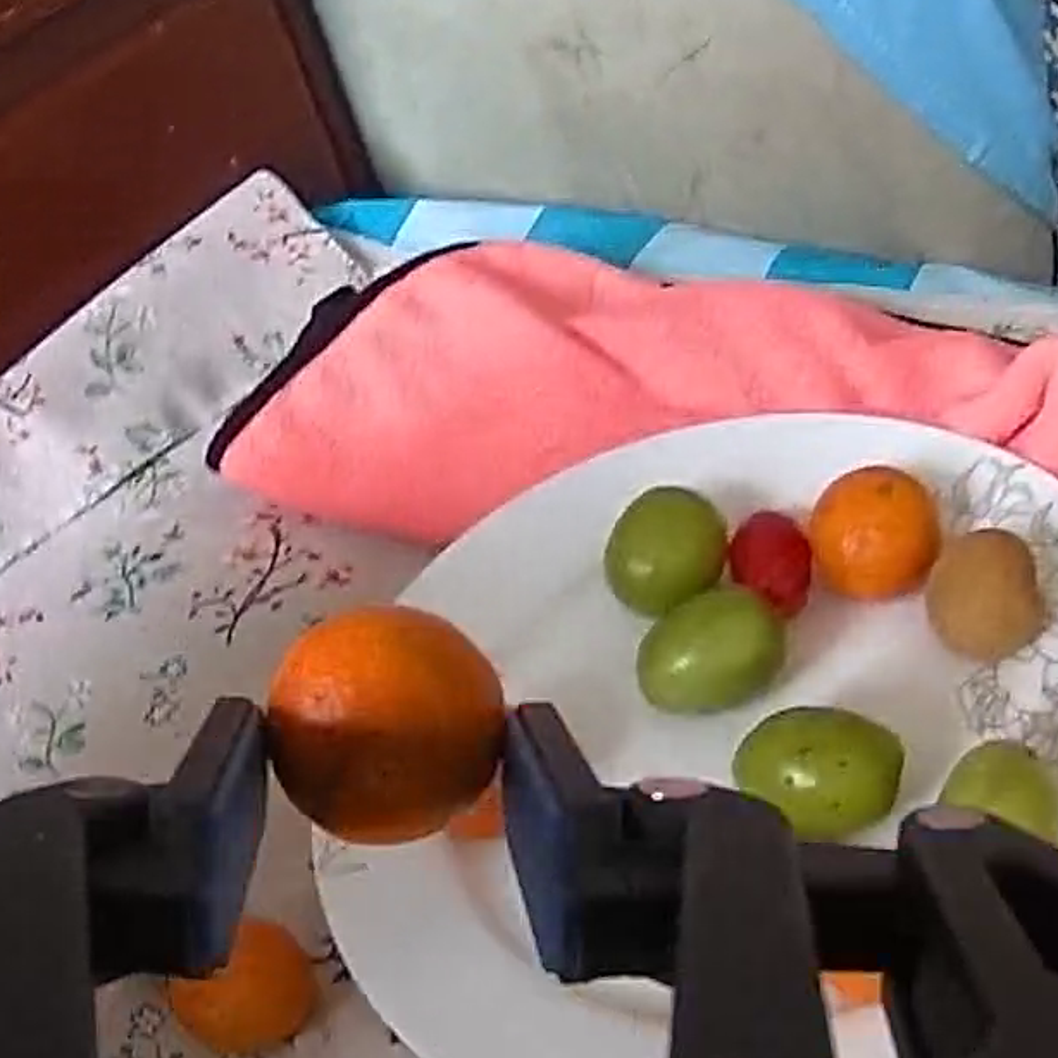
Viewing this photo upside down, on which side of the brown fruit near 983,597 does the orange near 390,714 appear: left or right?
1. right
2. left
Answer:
1
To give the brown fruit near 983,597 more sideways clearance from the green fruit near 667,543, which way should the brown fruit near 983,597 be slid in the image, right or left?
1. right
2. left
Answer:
1
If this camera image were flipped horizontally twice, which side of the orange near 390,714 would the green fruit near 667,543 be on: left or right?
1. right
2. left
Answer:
1
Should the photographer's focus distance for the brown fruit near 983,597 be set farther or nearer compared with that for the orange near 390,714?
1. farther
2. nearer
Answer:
1
